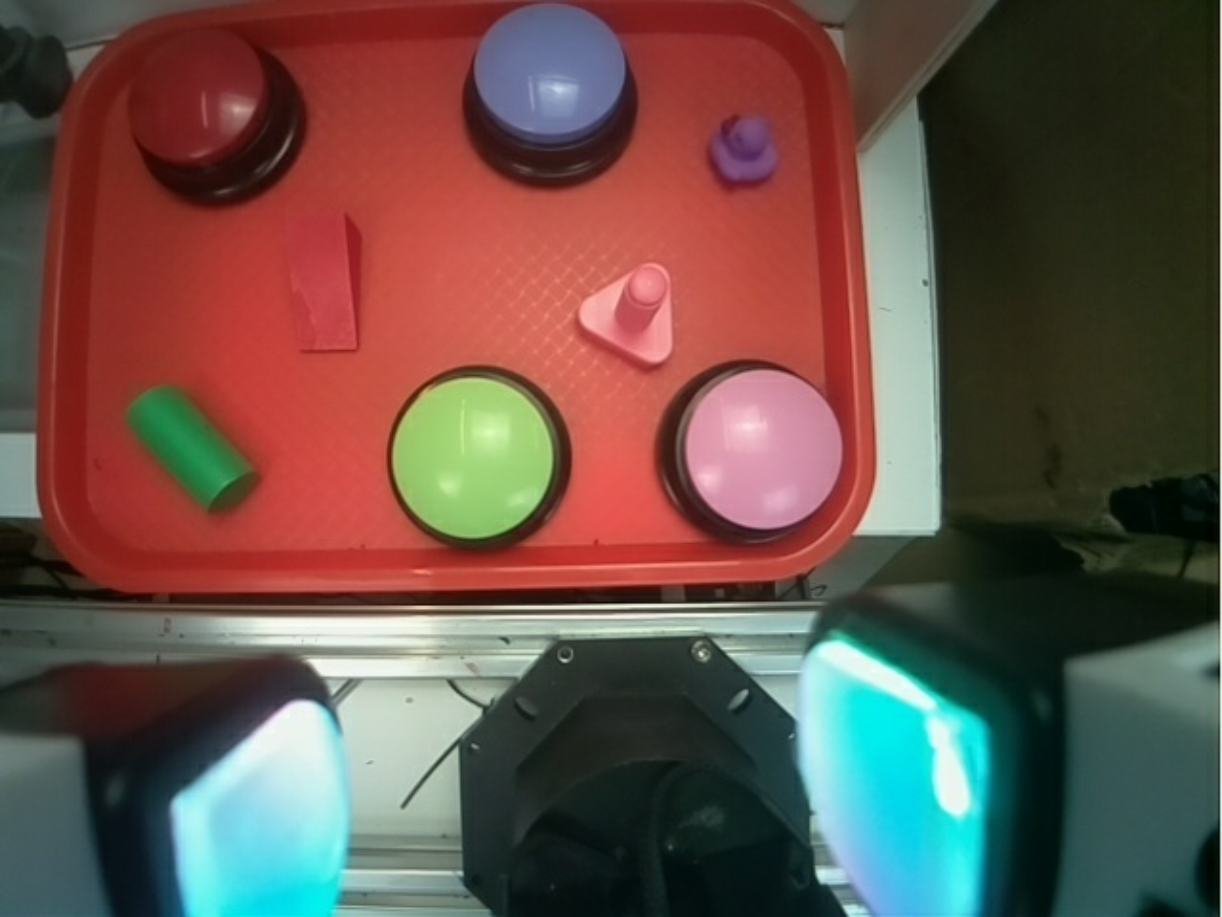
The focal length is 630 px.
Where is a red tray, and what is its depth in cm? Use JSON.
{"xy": [842, 289], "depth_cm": 29.8}
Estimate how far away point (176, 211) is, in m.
0.298
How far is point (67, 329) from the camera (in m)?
0.284
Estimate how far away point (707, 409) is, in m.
0.273
